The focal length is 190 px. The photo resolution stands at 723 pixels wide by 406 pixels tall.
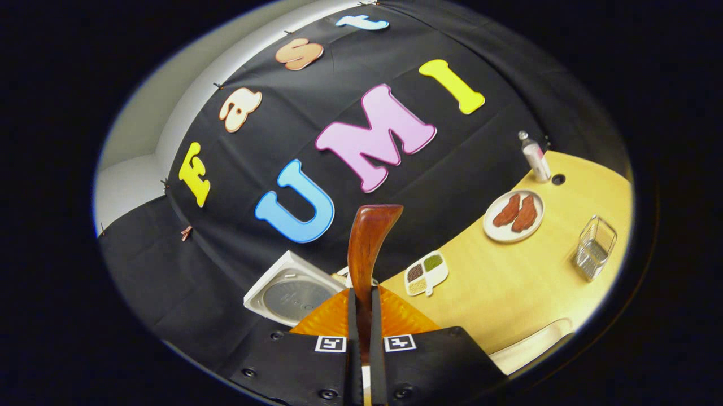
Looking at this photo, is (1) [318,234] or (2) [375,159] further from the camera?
(1) [318,234]

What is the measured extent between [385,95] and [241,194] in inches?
28.35

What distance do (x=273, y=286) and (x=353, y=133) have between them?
0.582 meters

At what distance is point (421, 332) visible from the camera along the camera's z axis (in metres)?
0.070

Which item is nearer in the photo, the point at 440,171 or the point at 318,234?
the point at 440,171

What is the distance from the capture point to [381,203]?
663 mm

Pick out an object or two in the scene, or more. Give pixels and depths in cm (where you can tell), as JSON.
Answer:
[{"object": "wire chopstick holder", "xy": [593, 248]}, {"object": "small bottle", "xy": [535, 157]}, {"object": "cooker lid", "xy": [294, 293], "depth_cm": 34.3}]

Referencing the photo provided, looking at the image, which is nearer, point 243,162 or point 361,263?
point 361,263

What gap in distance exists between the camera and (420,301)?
0.449 m

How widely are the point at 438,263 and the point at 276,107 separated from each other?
2.924 ft

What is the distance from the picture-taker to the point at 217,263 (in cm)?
61.3

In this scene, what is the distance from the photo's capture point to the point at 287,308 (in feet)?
1.141

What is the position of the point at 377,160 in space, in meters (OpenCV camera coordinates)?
(0.051, -0.187, 0.618)

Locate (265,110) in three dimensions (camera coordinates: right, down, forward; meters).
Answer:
(-0.402, -0.460, 0.569)

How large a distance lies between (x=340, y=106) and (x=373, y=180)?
0.340 m

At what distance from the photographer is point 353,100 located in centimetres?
54.8

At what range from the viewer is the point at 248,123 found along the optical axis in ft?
1.920

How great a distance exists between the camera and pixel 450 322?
309 millimetres
